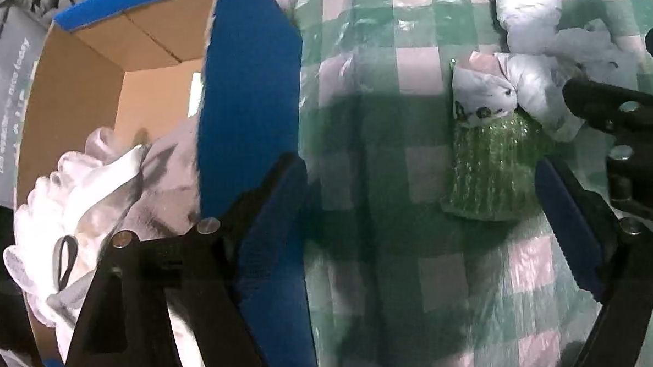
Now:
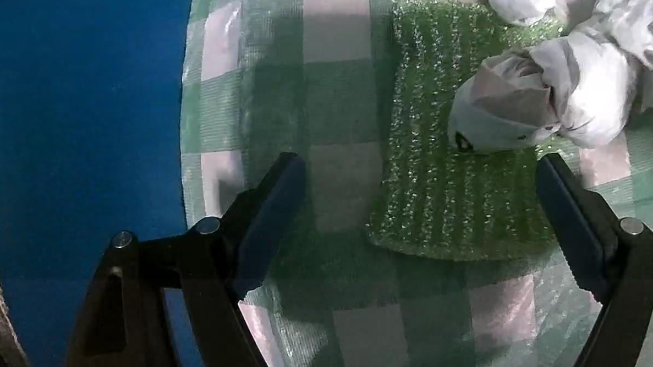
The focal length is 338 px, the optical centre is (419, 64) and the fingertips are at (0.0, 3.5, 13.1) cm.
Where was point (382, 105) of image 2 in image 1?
[450, 121]
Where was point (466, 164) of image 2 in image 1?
[501, 157]
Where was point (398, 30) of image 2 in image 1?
[457, 75]
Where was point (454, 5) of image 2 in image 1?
[492, 61]
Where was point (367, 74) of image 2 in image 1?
[440, 102]
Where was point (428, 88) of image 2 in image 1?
[479, 111]
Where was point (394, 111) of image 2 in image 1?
[457, 126]
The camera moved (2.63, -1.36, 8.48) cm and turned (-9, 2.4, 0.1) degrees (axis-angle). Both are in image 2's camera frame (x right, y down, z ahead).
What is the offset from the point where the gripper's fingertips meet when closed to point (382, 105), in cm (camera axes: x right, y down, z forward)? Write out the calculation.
Match in image 1: (450, 121)
Lens distortion: small
Corrected for the turn = (450, 121) rotated by (9, -2.4, -0.1) degrees = (435, 67)
Parallax in x = 435 − 382 = 53 px
Pixels from centre = 435 − 419 = 16 px
Depth = (focal length × move right − pixels from centre × move ahead) ÷ parallax = (338 × 2.63 − 16 × 8.48) ÷ 53 = (888.94 − 135.68) ÷ 53 = 753.26 ÷ 53 = 14.2 cm
Right of the camera = (x − centre x) × depth ÷ focal length = (382 − 419) × 14.2 ÷ 338 = -1.6 cm
Down from the camera = (y − centre y) × depth ÷ focal length = (105 − 64) × 14.2 ÷ 338 = 1.7 cm
Offset = (right, down, depth) − fingertips = (-1.6, 1.7, 14.2) − (0.0, 3.5, 13.1) = (-1.6, -1.8, 1.1) cm
Between the fingers? no
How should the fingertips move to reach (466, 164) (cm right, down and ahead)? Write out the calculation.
Match in image 1: (501, 157)
Lens distortion: small
Corrected for the turn = (501, 157) rotated by (9, -2.4, -0.1) degrees = (484, 101)
Parallax in y = 101 − 164 = -63 px
Pixels from centre = 101 − 64 = 37 px
Depth = (focal length × move down − pixels from centre × move ahead) ÷ parallax = (338 × (-1.36) − 37 × 8.48) ÷ (-63) = (-459.68 − 313.76) ÷ (-63) = -773.44 ÷ (-63) = 12.3 cm
Right of the camera ≈ 1.8 cm
Down from the camera ≈ 3.8 cm
Offset = (right, down, depth) − fingertips = (1.8, 3.8, 12.3) − (0.0, 3.5, 13.1) = (1.8, 0.3, -0.8) cm
Between the fingers? yes
